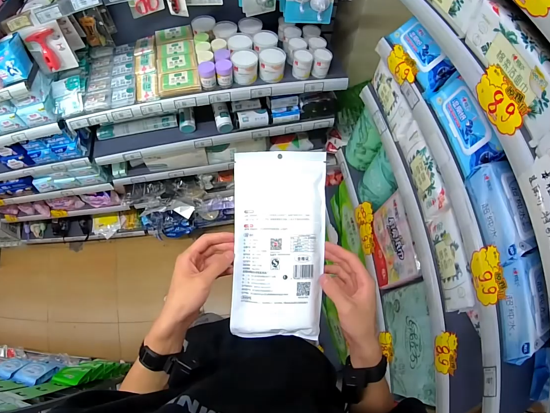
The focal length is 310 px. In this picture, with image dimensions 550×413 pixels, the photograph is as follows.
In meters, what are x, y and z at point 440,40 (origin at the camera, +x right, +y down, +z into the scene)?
(0.318, -0.276, 0.440)

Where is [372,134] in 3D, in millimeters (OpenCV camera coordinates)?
(307, -208, 899)

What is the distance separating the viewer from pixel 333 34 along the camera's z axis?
3.734ft

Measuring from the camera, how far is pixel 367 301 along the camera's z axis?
0.414m

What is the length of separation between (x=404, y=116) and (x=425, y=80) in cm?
12.3

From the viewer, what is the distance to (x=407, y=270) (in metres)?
0.756

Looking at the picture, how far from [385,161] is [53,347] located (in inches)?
75.87

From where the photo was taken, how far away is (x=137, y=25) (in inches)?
31.18

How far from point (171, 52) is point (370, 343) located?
0.905 meters

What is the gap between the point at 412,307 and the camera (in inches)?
28.88

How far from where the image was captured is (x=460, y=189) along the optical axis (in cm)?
50.7

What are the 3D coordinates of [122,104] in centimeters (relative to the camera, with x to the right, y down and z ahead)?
(-42.8, -29.3, 76.9)

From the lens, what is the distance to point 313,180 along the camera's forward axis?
1.536 feet

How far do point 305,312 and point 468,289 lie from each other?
354mm

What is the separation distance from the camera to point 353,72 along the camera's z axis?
1117 millimetres

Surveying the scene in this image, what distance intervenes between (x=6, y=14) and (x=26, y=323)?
1.780 m

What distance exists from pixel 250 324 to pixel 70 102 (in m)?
0.788

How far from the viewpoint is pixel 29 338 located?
1324 mm
